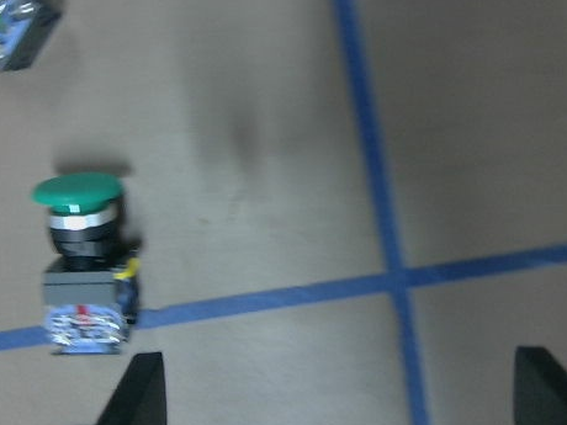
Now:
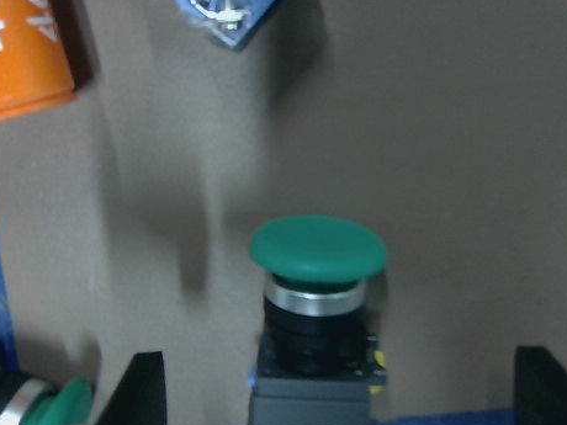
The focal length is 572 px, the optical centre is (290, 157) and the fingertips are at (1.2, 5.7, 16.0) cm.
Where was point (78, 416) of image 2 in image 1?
out of view
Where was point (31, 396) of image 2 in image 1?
out of view
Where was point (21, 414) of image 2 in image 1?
out of view
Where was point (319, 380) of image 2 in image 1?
[85, 272]
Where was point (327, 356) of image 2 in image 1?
[87, 256]
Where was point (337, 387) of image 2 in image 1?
[96, 275]
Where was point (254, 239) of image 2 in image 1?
[38, 188]
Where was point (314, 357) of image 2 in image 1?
[81, 258]
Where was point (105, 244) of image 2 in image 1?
out of view
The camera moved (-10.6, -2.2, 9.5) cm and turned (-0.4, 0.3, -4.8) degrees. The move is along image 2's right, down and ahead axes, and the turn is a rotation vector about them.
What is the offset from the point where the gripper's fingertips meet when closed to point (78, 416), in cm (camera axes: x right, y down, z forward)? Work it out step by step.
Same point in image 1: out of view, so can't triangulate
Estimated depth ≈ 17.3 cm
Right of the camera = (x - centre x) × depth / focal length = (78 - 290) × 17.3 / 572 = -6.4 cm
Down from the camera = (y - centre y) × depth / focal length = (416 - 157) × 17.3 / 572 = 7.8 cm
From the fingertips = (right, down, depth) - fingertips = (-6.4, 7.8, 17.3) - (1.2, 5.7, 16.0) = (-7.6, 2.1, 1.3) cm
Between the fingers? no
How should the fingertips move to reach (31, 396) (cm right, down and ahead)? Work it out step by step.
Same point in image 1: out of view, so can't triangulate
Estimated depth ≈ 16.7 cm
Right of the camera = (x - centre x) × depth / focal length = (31 - 290) × 16.7 / 572 = -7.6 cm
Down from the camera = (y - centre y) × depth / focal length = (396 - 157) × 16.7 / 572 = 7.0 cm
From the fingertips = (right, down, depth) - fingertips = (-7.6, 7.0, 16.7) - (1.2, 5.7, 16.0) = (-8.8, 1.3, 0.7) cm
Between the fingers? no
